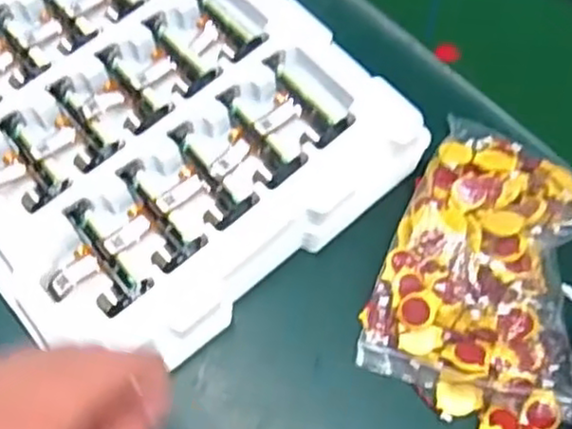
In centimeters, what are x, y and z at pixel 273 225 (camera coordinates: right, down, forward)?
(-0.8, 0.6, 38.0)

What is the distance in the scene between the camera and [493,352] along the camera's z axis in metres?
0.387

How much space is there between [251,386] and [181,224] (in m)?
0.099

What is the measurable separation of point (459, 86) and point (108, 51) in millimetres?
238

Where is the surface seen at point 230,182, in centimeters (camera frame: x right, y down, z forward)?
(-3.4, -1.9, 40.4)

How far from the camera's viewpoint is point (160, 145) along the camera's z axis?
1.287 ft

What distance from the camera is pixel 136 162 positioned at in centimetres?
38.9

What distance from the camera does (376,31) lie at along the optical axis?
0.479 m

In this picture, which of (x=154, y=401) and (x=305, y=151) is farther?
(x=305, y=151)

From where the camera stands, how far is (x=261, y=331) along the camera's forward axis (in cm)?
40.3

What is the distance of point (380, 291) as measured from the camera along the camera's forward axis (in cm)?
40.0

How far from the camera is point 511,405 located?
390 millimetres

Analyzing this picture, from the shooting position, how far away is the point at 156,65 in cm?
42.0

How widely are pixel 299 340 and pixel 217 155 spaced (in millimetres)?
119

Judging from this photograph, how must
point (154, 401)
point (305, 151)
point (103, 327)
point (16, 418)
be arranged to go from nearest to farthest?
point (16, 418)
point (154, 401)
point (103, 327)
point (305, 151)

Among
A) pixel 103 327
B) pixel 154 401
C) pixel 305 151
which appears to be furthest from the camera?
pixel 305 151

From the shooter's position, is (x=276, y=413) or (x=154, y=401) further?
(x=276, y=413)

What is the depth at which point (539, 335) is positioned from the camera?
0.399 metres

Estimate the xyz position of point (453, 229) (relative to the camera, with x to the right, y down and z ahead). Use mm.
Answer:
(95, 8, 402)

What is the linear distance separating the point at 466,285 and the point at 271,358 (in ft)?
0.377

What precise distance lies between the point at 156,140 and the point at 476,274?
0.196 meters

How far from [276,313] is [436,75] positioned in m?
0.202

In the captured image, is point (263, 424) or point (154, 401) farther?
point (263, 424)
